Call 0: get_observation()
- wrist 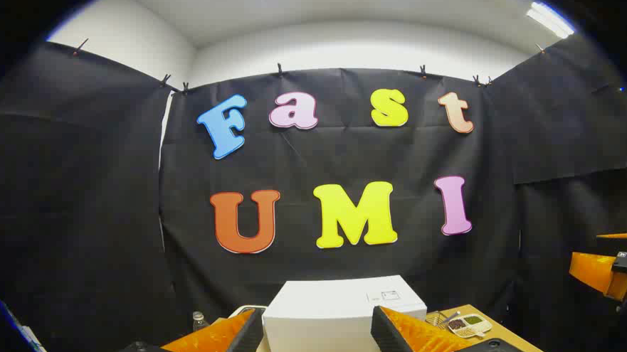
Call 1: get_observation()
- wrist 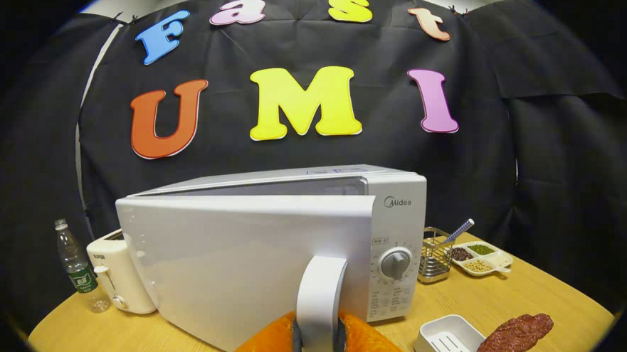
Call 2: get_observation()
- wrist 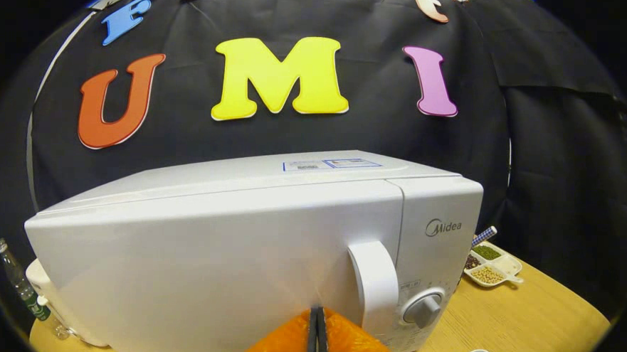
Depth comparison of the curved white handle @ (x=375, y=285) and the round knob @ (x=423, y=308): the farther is the round knob.
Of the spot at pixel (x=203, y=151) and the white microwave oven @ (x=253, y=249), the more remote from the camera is the spot at pixel (x=203, y=151).
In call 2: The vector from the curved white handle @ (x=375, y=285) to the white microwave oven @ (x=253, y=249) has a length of 6.4 cm.
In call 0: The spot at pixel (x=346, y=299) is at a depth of 48.0 cm.
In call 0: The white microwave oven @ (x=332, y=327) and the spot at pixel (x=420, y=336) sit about 41.1 cm from each other.
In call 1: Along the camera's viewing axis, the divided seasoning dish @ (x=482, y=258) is 35.6 cm out.
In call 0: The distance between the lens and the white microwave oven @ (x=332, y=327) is 38.5 cm.
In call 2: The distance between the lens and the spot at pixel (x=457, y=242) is 12.6 cm.
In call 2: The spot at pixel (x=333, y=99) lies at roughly 55.6 cm from the camera.
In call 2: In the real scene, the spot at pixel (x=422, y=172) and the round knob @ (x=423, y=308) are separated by 11.6 cm, point to point.
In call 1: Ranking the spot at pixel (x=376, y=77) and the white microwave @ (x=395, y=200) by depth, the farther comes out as the spot at pixel (x=376, y=77).
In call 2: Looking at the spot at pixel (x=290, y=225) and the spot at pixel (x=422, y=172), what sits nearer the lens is the spot at pixel (x=290, y=225).
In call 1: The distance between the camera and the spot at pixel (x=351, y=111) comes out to 68.5 cm.
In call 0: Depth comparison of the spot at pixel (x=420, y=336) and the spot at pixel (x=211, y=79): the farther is the spot at pixel (x=211, y=79).
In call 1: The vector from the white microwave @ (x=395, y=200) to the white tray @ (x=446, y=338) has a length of 22.5 cm.
